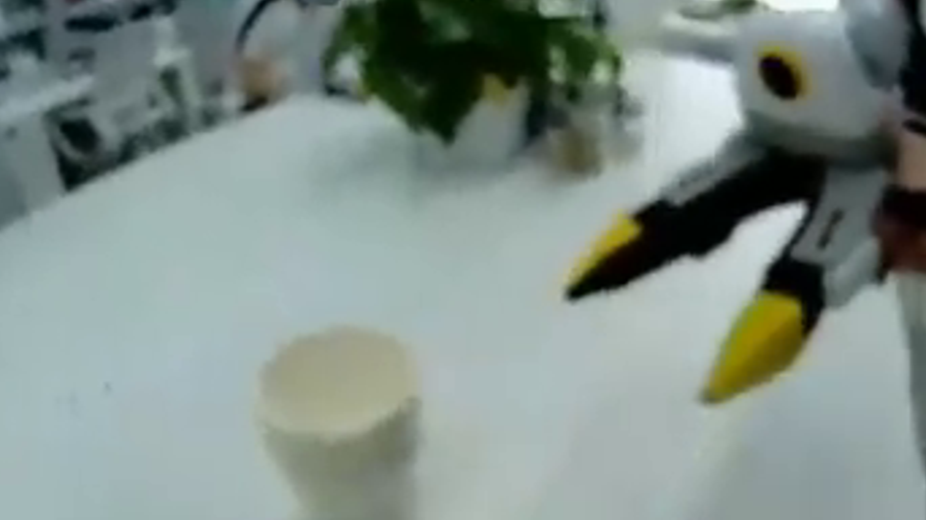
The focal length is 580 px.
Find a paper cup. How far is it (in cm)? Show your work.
Pixel: (342, 402)
Edge pixels: (261, 429), (418, 429)
Apparent size = 418 − 261 = 157 px
Physical size ≈ 6.8 cm
Depth = focal length × physical size / apparent size = 580 × 6.8 / 157 = 25.1 cm
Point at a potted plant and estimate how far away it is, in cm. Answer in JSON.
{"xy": [480, 60], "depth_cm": 63.9}
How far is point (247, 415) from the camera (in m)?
0.390
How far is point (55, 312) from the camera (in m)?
0.526
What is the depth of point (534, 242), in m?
0.576
